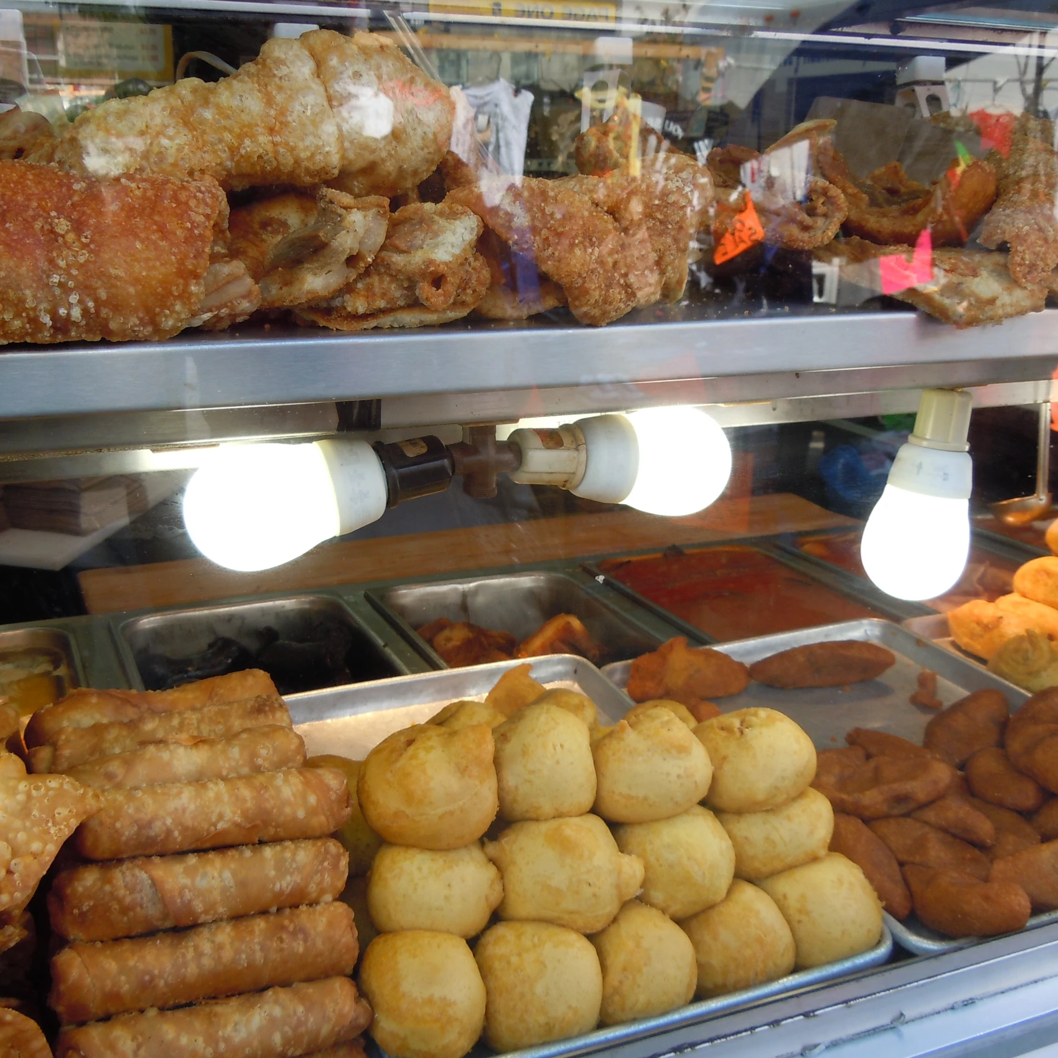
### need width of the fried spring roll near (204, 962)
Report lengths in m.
0.033 m

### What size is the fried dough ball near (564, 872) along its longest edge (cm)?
8.6 cm

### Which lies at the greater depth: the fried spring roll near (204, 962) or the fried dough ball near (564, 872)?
the fried dough ball

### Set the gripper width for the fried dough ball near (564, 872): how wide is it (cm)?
5.9 cm

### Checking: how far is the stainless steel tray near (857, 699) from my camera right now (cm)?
102.2 cm

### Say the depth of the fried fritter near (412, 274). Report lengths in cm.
59.1 cm

